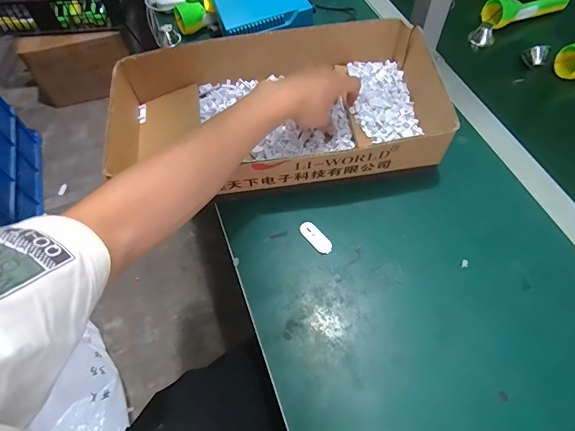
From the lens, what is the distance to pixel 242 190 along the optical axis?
477 millimetres

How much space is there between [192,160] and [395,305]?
0.275 meters

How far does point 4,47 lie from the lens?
68.52 inches

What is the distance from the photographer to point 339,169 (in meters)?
0.468

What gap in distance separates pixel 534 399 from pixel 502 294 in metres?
0.108

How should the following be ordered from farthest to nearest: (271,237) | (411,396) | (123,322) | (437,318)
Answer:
(123,322), (271,237), (437,318), (411,396)

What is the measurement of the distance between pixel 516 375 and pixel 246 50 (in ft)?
1.756

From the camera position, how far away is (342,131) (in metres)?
0.539

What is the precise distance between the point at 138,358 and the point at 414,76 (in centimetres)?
105.8

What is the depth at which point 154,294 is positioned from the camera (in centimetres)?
120.5

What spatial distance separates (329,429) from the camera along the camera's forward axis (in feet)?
1.228

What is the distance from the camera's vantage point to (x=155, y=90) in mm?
579

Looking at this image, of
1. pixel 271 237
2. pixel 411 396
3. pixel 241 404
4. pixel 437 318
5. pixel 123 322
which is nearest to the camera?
pixel 411 396

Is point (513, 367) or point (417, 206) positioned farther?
point (417, 206)

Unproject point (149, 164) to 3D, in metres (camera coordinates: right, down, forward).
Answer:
(-0.126, -0.047, 0.346)

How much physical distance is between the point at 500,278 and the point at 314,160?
0.258 metres

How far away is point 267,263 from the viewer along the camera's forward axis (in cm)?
46.2

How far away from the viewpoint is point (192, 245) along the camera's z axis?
4.328 ft

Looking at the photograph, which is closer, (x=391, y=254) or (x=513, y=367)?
(x=513, y=367)

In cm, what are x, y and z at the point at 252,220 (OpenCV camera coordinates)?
(-4.6, 0.6, 49.3)

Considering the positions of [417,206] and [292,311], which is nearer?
[292,311]

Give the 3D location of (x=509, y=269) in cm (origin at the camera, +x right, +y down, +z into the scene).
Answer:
(26.2, 6.4, 44.7)

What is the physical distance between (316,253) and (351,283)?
0.056 meters
